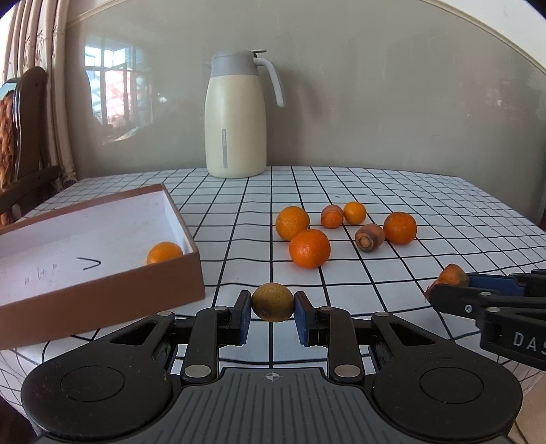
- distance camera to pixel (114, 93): 53.6 centimeters
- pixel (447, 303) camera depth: 13.4 centimeters
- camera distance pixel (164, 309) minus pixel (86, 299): 4.2 centimeters
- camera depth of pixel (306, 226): 28.4 centimeters
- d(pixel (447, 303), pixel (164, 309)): 21.2 centimeters
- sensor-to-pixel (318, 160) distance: 63.7 centimeters
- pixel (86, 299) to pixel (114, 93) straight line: 67.1 centimeters
